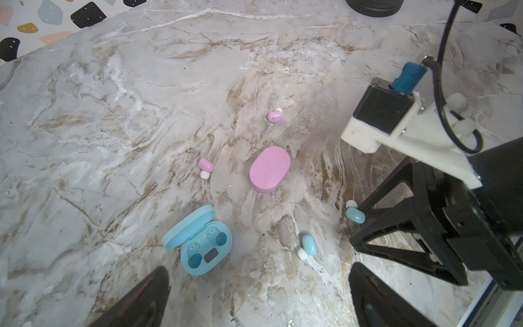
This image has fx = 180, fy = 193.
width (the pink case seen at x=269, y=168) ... 4.1 cm
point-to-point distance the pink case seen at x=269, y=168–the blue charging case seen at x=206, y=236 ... 10.4 cm
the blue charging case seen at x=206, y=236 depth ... 20.7 cm
